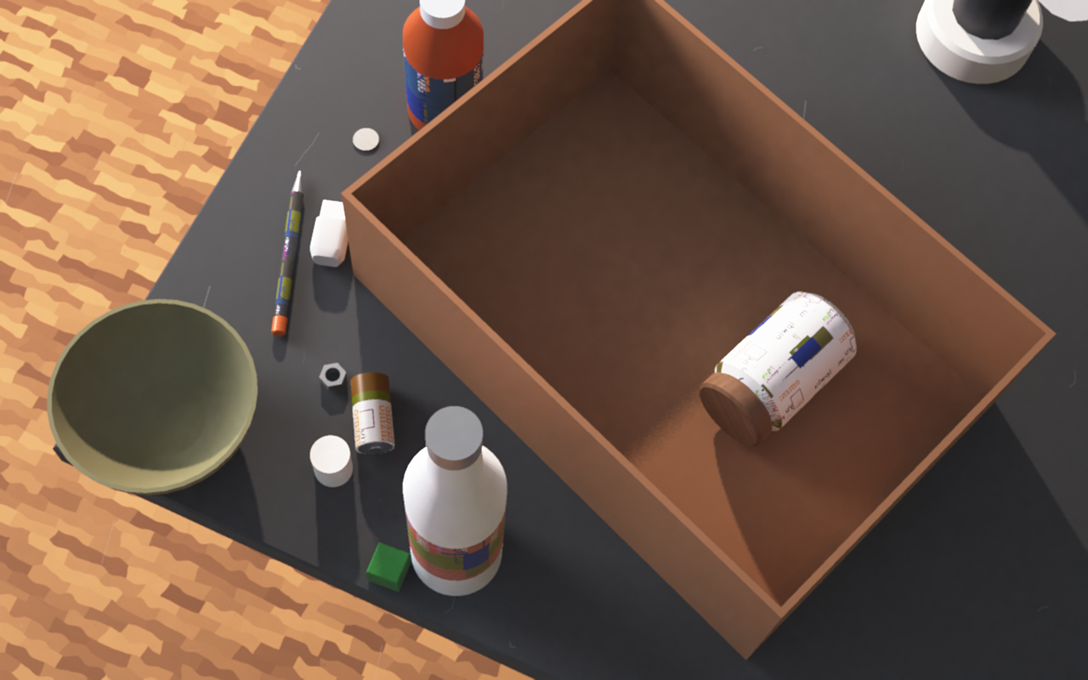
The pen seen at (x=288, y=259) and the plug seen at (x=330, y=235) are 34 mm apart.
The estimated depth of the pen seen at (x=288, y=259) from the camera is 1069 mm.
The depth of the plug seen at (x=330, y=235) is 1066 mm.
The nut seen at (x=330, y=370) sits 1043 mm from the camera.
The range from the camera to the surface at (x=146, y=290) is 2030 mm.
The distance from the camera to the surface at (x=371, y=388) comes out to 1016 mm.
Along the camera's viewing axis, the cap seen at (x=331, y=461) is 990 mm out.
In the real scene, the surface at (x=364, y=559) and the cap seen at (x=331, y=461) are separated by 69 mm, point to point.
